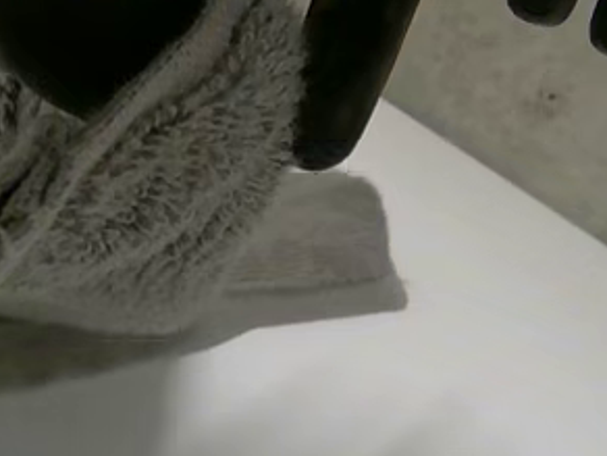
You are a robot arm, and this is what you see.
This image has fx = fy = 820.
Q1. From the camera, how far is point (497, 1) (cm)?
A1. around 67.6 centimeters

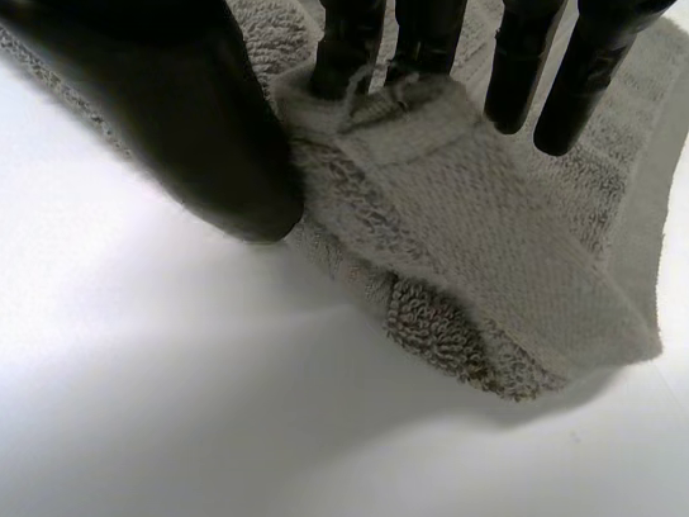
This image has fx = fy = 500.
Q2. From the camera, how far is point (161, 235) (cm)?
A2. around 22.9 centimeters

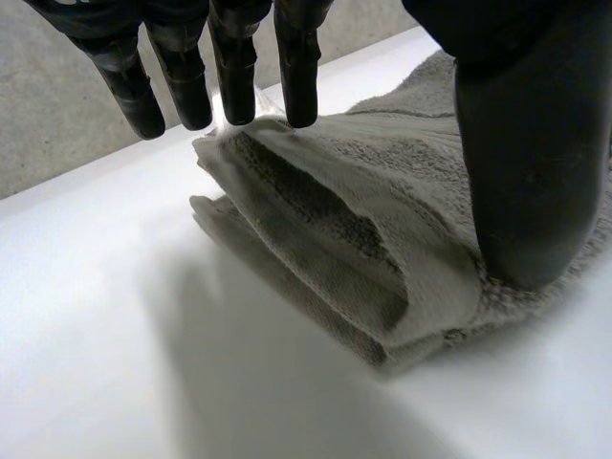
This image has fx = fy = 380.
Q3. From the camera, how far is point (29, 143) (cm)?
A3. around 54.4 centimeters

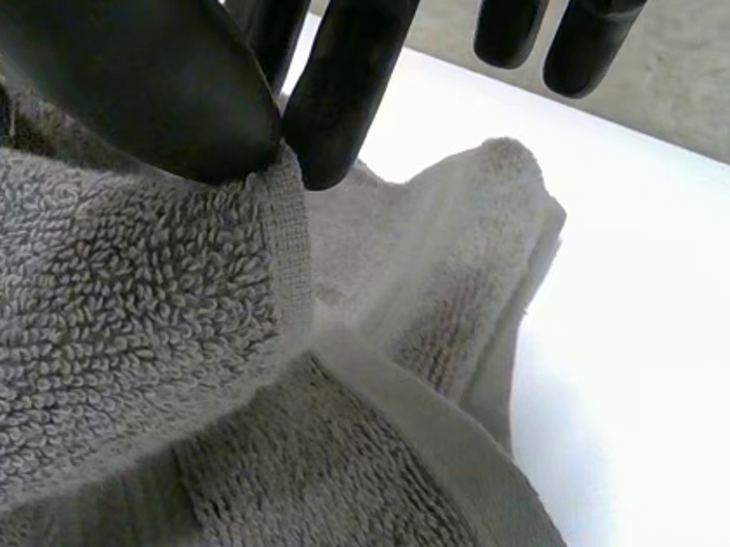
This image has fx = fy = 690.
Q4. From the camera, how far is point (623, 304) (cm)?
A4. around 39.4 centimeters

